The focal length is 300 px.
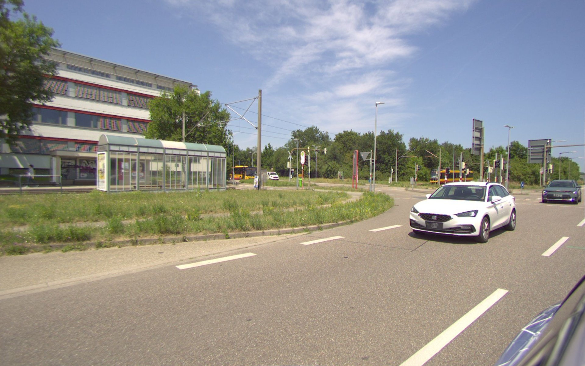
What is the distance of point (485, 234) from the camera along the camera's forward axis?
7.24 meters

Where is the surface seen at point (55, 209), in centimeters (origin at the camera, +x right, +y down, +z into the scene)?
(-735, 90, 954)

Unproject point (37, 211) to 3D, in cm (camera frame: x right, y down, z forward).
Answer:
(-683, 84, 824)

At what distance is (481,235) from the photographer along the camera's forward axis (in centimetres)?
734

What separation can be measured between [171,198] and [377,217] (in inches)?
351

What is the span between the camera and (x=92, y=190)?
46.0 ft

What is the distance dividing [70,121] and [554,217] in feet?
137

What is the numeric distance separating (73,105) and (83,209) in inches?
1228

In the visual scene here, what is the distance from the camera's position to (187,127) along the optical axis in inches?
1201

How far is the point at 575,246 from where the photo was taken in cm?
665

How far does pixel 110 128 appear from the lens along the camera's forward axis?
3648 centimetres

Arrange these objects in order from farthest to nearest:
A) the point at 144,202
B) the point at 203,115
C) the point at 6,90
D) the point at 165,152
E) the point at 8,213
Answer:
the point at 203,115, the point at 6,90, the point at 165,152, the point at 144,202, the point at 8,213

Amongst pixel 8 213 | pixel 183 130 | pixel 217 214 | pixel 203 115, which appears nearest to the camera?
pixel 8 213

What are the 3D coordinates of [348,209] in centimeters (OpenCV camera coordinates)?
(228, 111, 1156)

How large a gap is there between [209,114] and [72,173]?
13.1 metres

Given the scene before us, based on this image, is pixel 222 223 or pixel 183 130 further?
pixel 183 130

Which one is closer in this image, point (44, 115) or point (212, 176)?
point (212, 176)

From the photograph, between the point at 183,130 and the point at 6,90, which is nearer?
the point at 6,90

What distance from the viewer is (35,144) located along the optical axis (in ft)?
103

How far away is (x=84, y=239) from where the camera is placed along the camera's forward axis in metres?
6.24

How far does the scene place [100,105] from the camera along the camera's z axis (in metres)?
35.6

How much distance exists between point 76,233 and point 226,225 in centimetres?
324

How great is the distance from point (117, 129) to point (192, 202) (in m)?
30.8
